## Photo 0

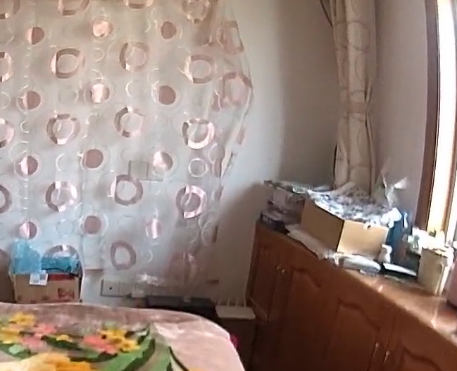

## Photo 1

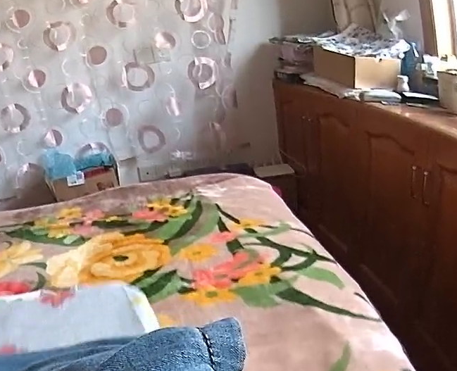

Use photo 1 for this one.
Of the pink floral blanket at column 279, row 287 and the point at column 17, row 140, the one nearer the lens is the pink floral blanket at column 279, row 287.
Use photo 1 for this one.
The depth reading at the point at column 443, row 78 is 1.4 m.
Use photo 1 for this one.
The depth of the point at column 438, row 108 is 1.4 m.
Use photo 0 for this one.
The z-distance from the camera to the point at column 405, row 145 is 1.8 m.
